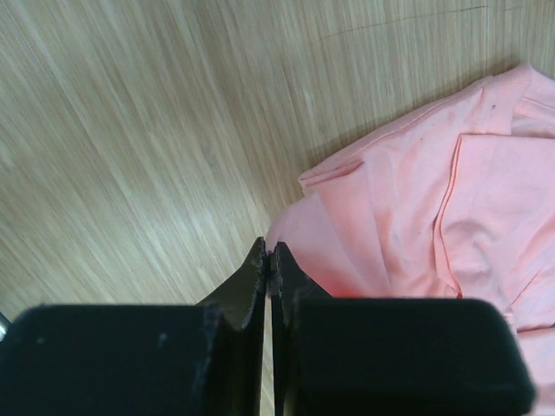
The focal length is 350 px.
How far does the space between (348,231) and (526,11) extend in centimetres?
17.3

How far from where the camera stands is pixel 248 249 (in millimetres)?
233

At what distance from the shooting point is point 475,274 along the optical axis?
0.283m

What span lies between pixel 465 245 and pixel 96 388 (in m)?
0.290

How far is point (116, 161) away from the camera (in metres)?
0.189

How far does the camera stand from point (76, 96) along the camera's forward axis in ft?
0.563

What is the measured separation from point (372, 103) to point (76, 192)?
0.177m

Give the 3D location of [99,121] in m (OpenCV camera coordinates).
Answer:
(-0.091, -0.044, 0.179)

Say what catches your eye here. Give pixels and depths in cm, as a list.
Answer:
- cloth (412,197): 24.1 cm

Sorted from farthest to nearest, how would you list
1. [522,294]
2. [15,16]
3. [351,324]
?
[522,294], [15,16], [351,324]

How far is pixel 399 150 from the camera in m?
0.221

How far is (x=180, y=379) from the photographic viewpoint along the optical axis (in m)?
0.030

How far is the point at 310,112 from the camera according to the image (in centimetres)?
20.4

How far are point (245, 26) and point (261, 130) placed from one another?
0.178 feet

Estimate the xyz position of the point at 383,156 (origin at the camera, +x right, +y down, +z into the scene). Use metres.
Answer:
(0.067, -0.032, 0.221)

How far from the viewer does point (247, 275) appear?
0.107 metres

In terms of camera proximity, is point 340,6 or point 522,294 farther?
point 522,294

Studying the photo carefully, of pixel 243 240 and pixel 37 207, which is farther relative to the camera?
pixel 243 240
